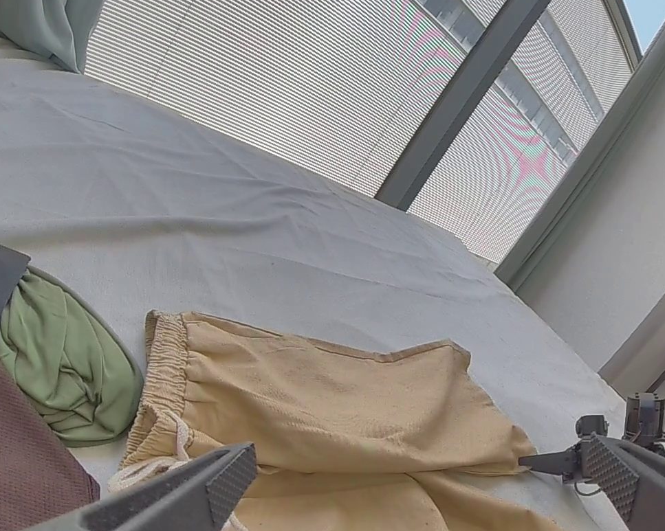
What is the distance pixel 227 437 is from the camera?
243 millimetres

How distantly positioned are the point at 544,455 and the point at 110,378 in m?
0.473

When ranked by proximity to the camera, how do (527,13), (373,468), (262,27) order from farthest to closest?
(527,13)
(262,27)
(373,468)

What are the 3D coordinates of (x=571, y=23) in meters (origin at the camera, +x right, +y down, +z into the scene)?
(1.147, -1.268, 1.323)

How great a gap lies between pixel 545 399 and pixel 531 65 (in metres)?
1.568

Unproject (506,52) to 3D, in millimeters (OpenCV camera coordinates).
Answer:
(700, -925, 1256)

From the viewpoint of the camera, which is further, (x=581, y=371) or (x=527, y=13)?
(x=527, y=13)

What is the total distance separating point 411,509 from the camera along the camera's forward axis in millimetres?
267

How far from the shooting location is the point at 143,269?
39.3 centimetres

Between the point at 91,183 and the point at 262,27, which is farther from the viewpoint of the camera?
the point at 262,27

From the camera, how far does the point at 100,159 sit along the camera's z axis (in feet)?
1.742

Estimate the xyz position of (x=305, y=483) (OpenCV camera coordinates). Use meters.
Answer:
(-0.027, 0.171, 0.259)

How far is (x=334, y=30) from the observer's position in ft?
3.679

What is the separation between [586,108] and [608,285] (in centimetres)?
108.5

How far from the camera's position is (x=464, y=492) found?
0.292m

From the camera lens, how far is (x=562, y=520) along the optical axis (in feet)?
1.084

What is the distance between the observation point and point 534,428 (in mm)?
489

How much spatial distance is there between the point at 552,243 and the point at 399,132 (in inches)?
50.11

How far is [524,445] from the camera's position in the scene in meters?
0.409

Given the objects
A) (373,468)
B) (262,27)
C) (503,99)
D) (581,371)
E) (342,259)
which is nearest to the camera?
(373,468)

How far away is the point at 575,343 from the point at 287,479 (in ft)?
7.022

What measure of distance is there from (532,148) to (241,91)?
149.5 centimetres

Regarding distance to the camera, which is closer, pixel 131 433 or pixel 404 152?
pixel 131 433
